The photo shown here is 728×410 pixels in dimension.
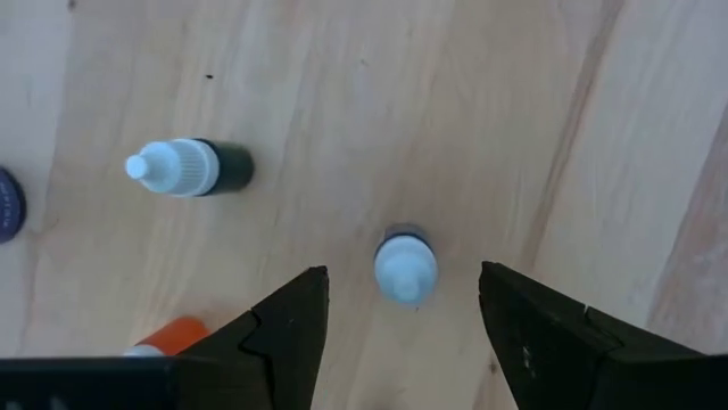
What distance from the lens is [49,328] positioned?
15.4 cm

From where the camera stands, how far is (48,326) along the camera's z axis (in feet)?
0.51

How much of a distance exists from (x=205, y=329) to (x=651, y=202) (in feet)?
0.55

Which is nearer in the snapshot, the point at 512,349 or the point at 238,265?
the point at 512,349

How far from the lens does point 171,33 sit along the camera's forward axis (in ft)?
0.44

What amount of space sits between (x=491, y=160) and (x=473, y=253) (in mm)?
33

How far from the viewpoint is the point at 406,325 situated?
0.14m

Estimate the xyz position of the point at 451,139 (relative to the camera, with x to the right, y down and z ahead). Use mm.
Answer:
(29, -24, 128)

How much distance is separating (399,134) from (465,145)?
0.91 inches

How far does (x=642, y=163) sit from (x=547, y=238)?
3.9 centimetres

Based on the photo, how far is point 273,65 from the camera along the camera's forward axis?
13.2 centimetres

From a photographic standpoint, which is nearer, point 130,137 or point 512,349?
point 512,349

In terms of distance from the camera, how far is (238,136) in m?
0.14

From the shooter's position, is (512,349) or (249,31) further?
(249,31)

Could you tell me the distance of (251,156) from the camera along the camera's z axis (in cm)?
13.6

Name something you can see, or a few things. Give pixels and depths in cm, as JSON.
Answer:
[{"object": "tiny food coloring bottle", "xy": [405, 270], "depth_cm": 9.9}, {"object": "dark-bodied bottle", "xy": [187, 167], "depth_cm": 10.3}]

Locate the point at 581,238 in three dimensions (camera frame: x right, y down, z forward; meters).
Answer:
(0.074, 0.010, 0.126)

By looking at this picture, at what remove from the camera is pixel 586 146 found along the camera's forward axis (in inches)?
4.83
